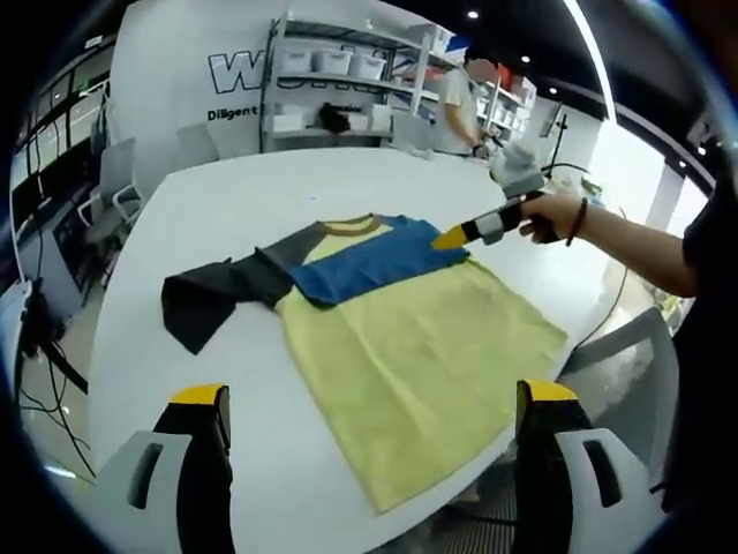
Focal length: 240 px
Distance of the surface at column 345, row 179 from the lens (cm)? 68.8 cm or so.
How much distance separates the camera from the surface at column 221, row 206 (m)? 0.482 m or so.
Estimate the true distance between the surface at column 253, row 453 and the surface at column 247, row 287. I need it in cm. They're about 21.2 cm apart.
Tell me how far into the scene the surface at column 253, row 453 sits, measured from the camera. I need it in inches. It's about 6.1 in away.
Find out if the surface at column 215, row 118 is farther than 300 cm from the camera nope
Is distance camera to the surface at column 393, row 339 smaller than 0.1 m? nope
